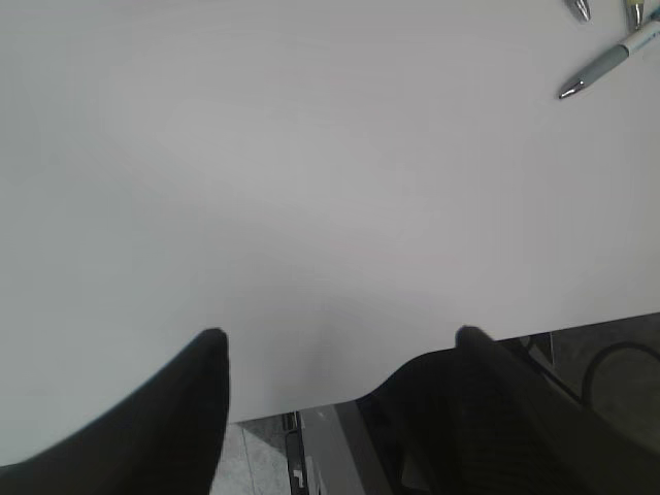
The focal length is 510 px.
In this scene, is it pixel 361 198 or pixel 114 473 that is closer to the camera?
pixel 114 473

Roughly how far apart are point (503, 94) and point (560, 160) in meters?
0.06

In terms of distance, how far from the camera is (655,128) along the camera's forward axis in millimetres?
370

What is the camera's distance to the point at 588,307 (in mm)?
376

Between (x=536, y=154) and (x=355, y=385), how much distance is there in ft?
0.68

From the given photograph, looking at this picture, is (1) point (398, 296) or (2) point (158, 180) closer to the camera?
(2) point (158, 180)

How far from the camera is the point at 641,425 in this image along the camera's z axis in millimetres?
1363

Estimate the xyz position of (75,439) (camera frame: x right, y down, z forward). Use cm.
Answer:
(-3.7, 3.1, 7.5)

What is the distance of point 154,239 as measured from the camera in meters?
0.34

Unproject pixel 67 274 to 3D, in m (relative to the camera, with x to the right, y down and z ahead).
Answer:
(-0.170, 0.028, 0.331)

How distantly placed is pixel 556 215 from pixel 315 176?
176 millimetres

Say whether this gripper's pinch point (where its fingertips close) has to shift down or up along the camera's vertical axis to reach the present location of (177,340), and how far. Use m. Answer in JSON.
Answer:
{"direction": "down", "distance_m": 0.042}

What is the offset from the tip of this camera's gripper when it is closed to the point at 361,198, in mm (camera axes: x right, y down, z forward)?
(19, -54, 229)

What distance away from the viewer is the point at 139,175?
332mm

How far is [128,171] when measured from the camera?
331mm

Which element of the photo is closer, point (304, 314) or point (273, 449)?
point (304, 314)

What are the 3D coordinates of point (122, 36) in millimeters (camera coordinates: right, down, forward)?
(-132, -123, 325)

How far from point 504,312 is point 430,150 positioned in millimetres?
130

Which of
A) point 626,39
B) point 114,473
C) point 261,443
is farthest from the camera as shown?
point 261,443

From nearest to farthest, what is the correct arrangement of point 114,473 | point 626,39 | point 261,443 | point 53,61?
point 114,473 < point 53,61 < point 626,39 < point 261,443

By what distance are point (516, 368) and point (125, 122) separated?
0.30 metres

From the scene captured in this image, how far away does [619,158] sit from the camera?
0.37m

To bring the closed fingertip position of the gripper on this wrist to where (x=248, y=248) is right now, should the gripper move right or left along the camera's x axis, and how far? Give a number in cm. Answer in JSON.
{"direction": "left", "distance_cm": 5.8}

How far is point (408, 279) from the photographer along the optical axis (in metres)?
0.36

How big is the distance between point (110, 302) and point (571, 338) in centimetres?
123.0

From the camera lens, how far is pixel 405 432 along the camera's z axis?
2.319 feet

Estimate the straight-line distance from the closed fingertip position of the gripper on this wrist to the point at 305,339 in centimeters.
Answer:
23.8
